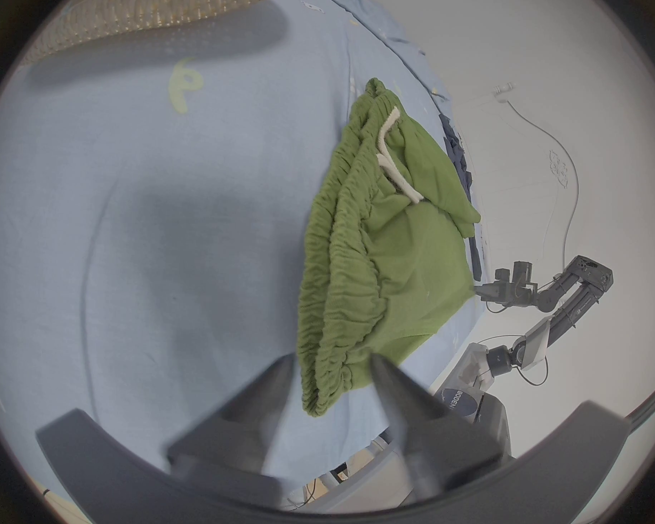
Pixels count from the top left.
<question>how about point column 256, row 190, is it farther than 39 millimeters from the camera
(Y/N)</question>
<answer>Y.</answer>
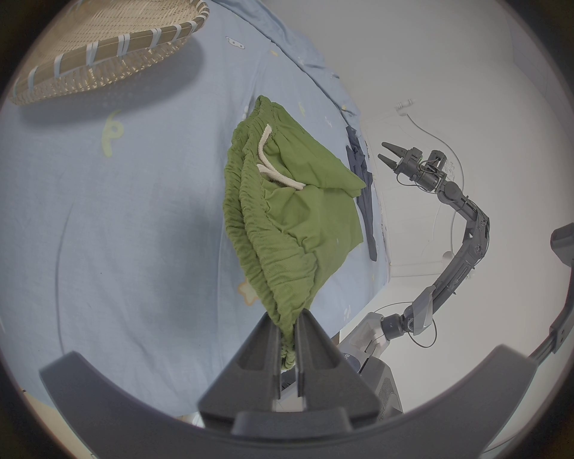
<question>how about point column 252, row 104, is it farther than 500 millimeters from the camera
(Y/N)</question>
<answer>N.</answer>
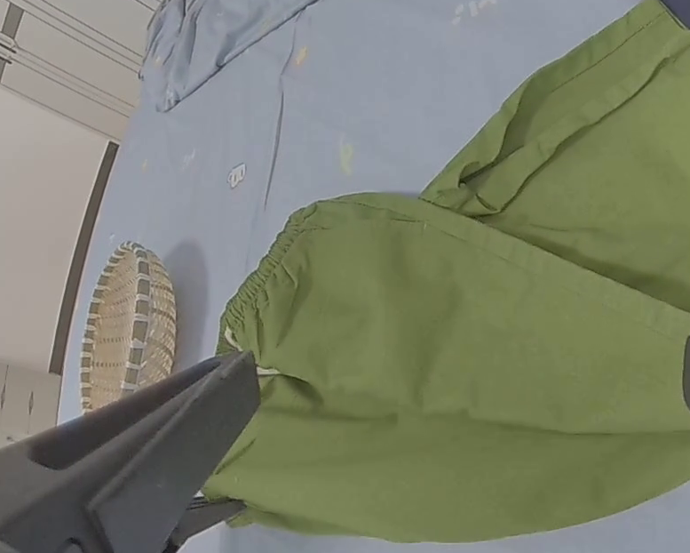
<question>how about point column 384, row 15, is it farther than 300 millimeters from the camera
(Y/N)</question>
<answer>Y.</answer>
